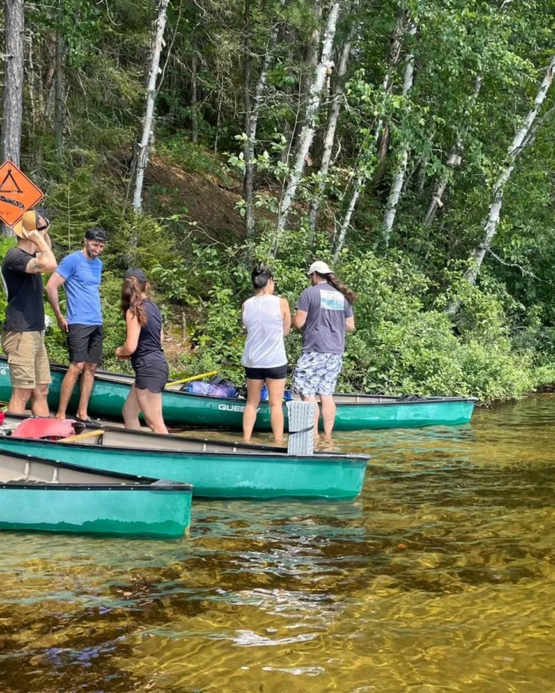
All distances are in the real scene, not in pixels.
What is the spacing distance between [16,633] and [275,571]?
172 cm

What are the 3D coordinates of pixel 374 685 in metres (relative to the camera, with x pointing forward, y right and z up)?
(3.45, 0.45, -1.59)

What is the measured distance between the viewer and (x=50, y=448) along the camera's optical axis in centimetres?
659

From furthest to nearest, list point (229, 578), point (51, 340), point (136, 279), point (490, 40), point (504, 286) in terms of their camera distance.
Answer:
point (504, 286) > point (490, 40) > point (51, 340) > point (136, 279) > point (229, 578)

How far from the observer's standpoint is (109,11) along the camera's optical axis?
692 inches

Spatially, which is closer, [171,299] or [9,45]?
[9,45]

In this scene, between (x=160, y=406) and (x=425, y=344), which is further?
(x=425, y=344)

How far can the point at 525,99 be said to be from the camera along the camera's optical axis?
1927cm

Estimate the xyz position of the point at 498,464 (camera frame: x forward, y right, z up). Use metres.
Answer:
(8.48, 2.51, -1.34)

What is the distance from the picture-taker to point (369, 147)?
15640 millimetres

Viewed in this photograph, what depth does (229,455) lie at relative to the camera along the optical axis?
6550 millimetres

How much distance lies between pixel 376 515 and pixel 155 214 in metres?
14.1

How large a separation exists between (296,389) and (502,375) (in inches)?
278

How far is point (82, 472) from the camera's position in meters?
5.72

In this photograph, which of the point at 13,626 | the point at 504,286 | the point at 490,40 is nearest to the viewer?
the point at 13,626

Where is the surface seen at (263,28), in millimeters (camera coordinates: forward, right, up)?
(17596, -339, 7371)

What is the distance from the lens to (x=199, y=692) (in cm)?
335

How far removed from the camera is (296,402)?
6.88 m

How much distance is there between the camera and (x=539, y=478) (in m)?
7.76

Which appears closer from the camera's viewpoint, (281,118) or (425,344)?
(425,344)

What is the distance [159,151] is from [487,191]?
9193 mm

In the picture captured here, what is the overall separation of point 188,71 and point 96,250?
15.2 meters

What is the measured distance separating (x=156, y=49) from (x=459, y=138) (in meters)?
7.11
